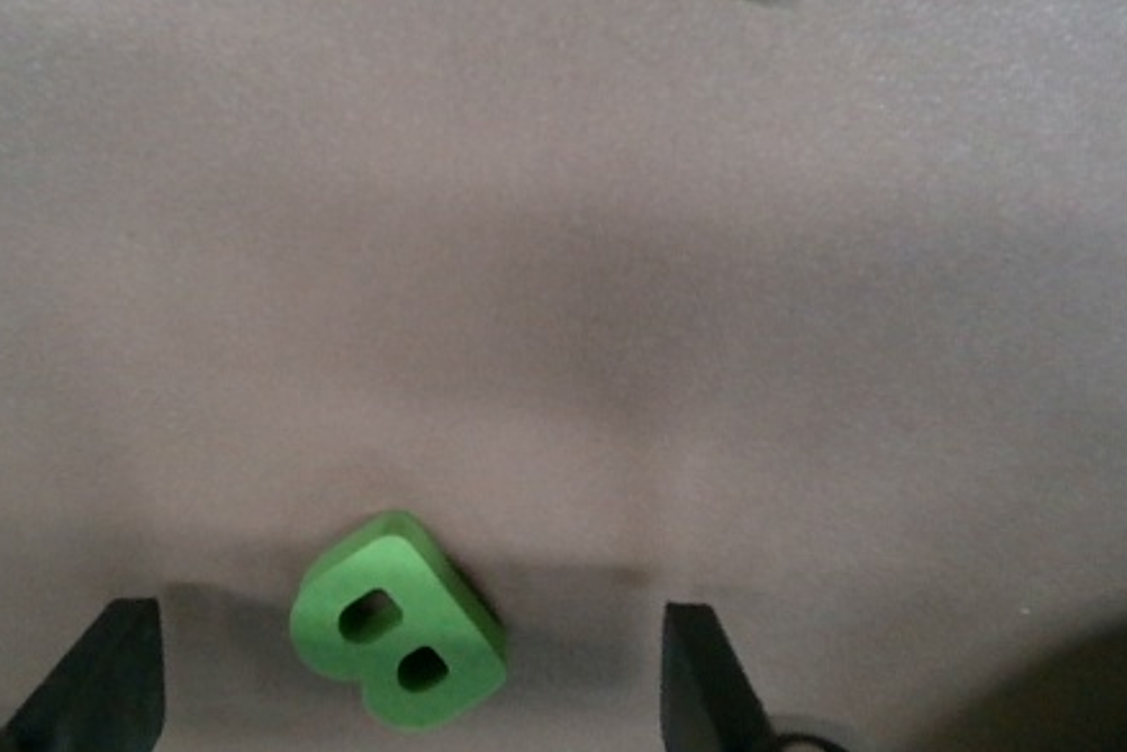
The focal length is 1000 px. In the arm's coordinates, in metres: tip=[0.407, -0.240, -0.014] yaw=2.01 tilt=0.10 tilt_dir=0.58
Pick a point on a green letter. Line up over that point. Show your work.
Green letter: pixel (394, 624)
Spot straight below the gripper: (410, 671)
Offset right in the image ≈ -0.001 m
Offset up in the image ≈ 0.014 m
Image right, in the arm's axes = (cos(yaw), sin(yaw)) = (cos(2.01), sin(2.01)) = (-0.425, 0.905)
Image up, in the arm's axes = (-sin(yaw), cos(yaw)) = (-0.905, -0.425)
Move = offset right × image right + offset up × image up = -0.001 × (-0.425, 0.905) + 0.014 × (-0.905, -0.425) = (-0.012, -0.007) m
New position = tip + move = (0.407, -0.240) + (-0.012, -0.007) = (0.395, -0.247) m
Distance to move = √((-0.012)² + (-0.007)²) = 0.014 m
Lined up already (within 0.02 m)? 0.014 < 0.02, so yes
